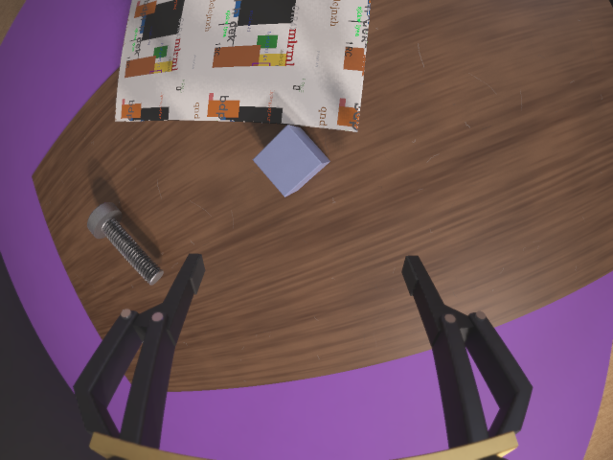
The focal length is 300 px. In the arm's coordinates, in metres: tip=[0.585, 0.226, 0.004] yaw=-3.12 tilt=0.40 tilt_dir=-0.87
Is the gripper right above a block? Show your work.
Block: pixel (290, 160)
Where the gripper would land: (331, 223)
Offset right in the image ≈ -0.023 m
Offset up in the image ≈ 0.048 m
Image right, in the arm's axes = (cos(yaw), sin(yaw)) = (cos(-3.12), sin(-3.12)) = (-1.000, -0.022)
Image up, in the arm's axes = (-sin(yaw), cos(yaw)) = (0.022, -1.000)
Move = offset right × image right + offset up × image up = -0.023 × (-1.000, -0.022) + 0.048 × (0.022, -1.000) = (0.024, -0.047) m
New position = tip + move = (0.585, 0.226) + (0.024, -0.047) = (0.609, 0.179) m
Distance to move = √(0.024² + (-0.047)²) = 0.053 m
Lined up (within 0.02 m)? 0.053 ≥ 0.02, so no
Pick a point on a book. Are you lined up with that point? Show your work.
Book: pixel (244, 61)
Where the gripper would land: (331, 223)
Offset right in the image ≈ -0.063 m
Offset up in the image ≈ 0.120 m
Image right, in the arm's axes = (cos(yaw), sin(yaw)) = (cos(-3.12), sin(-3.12)) = (-1.000, -0.022)
Image up, in the arm's axes = (-sin(yaw), cos(yaw)) = (0.022, -1.000)
Move = offset right × image right + offset up × image up = -0.063 × (-1.000, -0.022) + 0.120 × (0.022, -1.000) = (0.066, -0.119) m
New position = tip + move = (0.585, 0.226) + (0.066, -0.119) = (0.651, 0.107) m
Distance to move = √(0.066² + (-0.119)²) = 0.136 m
Lined up (within 0.02 m)? 0.136 ≥ 0.02, so no
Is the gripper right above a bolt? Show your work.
Bolt: pixel (110, 228)
Where the gripper would land: (331, 223)
Offset right in the image ≈ -0.209 m
Offset up in the image ≈ -0.013 m
Image right, in the arm's axes = (cos(yaw), sin(yaw)) = (cos(-3.12), sin(-3.12)) = (-1.000, -0.022)
Image up, in the arm's axes = (-sin(yaw), cos(yaw)) = (0.022, -1.000)
Move = offset right × image right + offset up × image up = -0.209 × (-1.000, -0.022) + (-0.013) × (0.022, -1.000) = (0.209, 0.018) m
New position = tip + move = (0.585, 0.226) + (0.209, 0.018) = (0.794, 0.244) m
Distance to move = √(0.209² + 0.018²) = 0.210 m
Lined up (within 0.02 m)? 0.210 ≥ 0.02, so no
